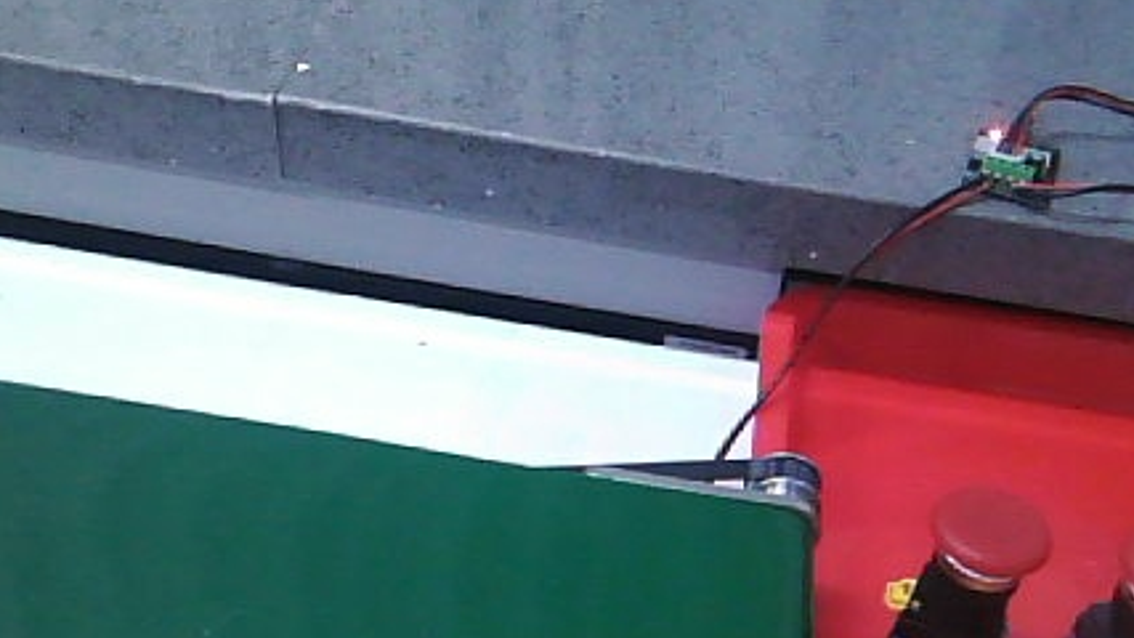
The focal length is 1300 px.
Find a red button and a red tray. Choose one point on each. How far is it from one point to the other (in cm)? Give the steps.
Red button: pixel (991, 530), depth ≈ 41.7 cm
Red tray: pixel (920, 397), depth ≈ 58.2 cm
Difference in the image plane ≈ 6.0 cm
Depth difference = 58.2 − 41.7 = 16.5 cm
Straight-line distance = √(difference in the image plane² + depth difference²) = √(6.0² + 16.5²) = 17.6 cm
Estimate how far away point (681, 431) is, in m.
0.56
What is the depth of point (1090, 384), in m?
0.57
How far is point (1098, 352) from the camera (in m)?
0.56
